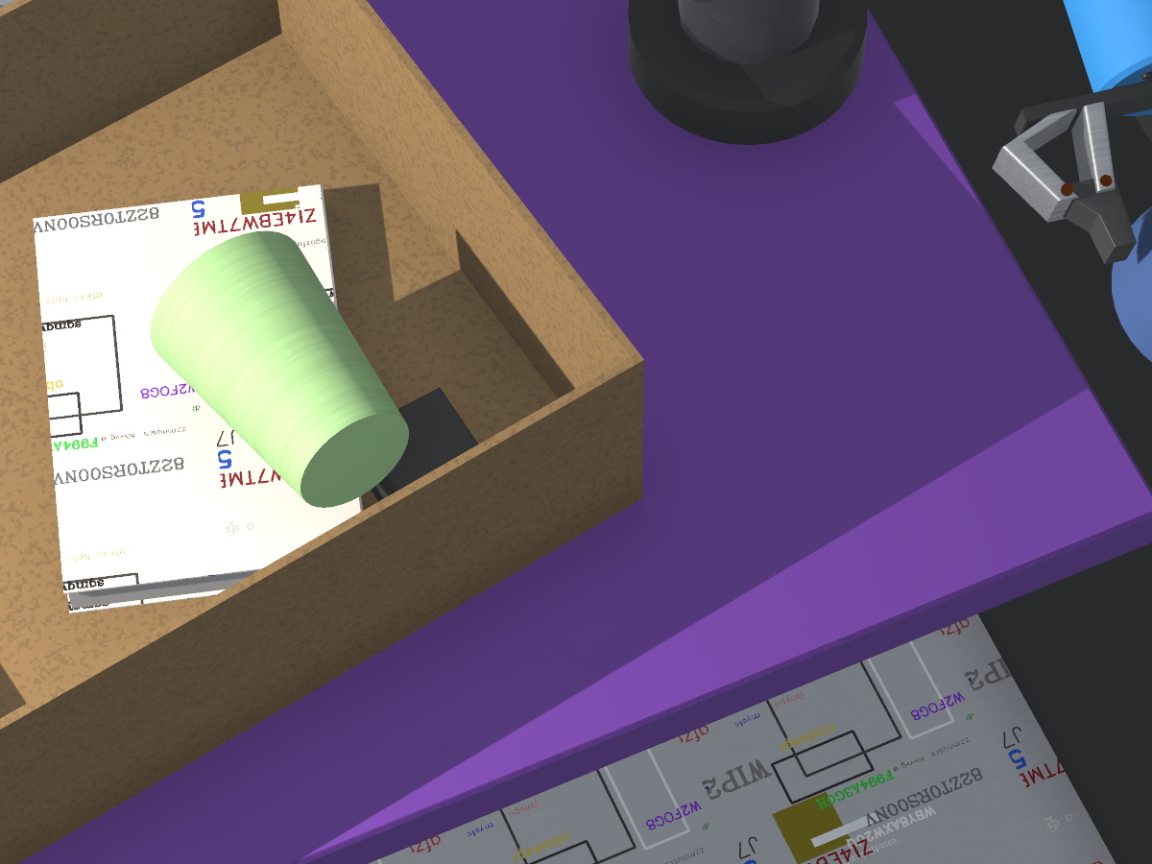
Q1. Estimate depth: the book near <141, 424>. [m]
A1. 1.72 m.

Q2. Say the depth of the cup near <280, 367>. [m]
A2. 1.64 m.

Q3. Is the spot at <1064, 428> in excess of 3.1 m from the lens?
A3. No.

Q4. How far from the camera would you say the spot at <545, 99> is, in m?
A4. 1.82 m.

Q5. Where along the depth axis is the spot at <540, 247>, counting from the camera, in m?
A5. 1.65 m.

Q6. What distance separates the cup near <280, 367> from the book near <141, 424>, in m?
A6. 0.10 m.

